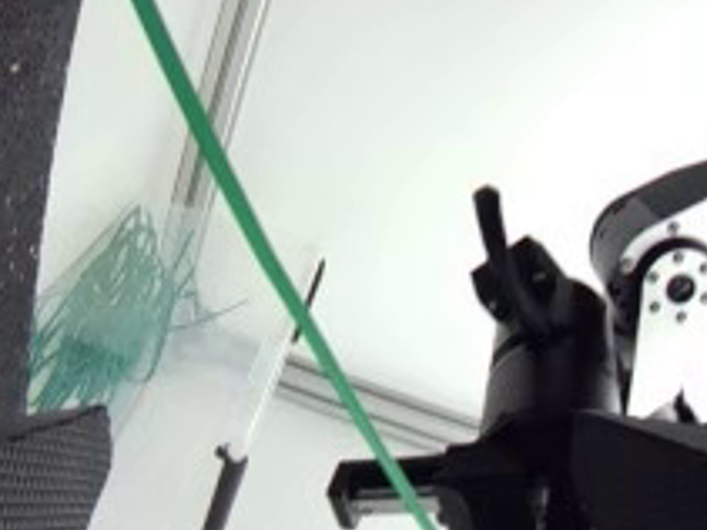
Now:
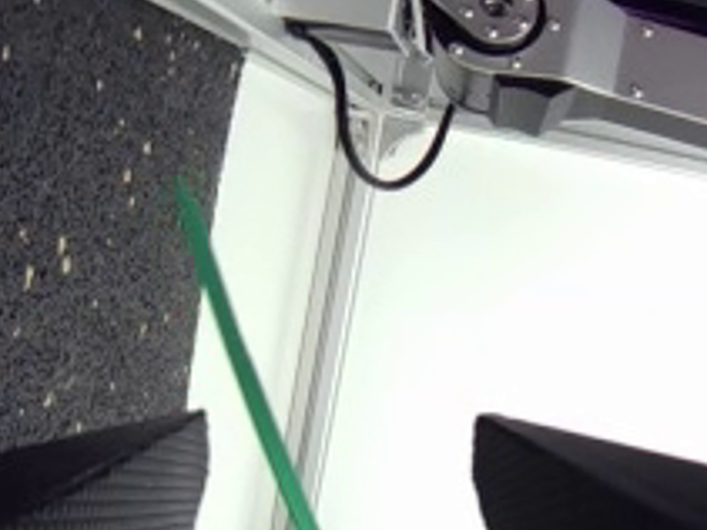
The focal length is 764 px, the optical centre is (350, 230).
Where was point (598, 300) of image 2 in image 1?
out of view
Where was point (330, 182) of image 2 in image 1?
out of view
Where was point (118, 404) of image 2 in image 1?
out of view
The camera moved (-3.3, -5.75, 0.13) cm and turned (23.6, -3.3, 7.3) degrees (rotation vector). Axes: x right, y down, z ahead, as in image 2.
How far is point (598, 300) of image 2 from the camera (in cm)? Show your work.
In image 1: out of view, so can't triangulate
Estimated depth ~ 73.1 cm
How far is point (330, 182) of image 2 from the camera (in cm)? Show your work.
In image 1: out of view, so can't triangulate
Estimated depth ~ 73.0 cm
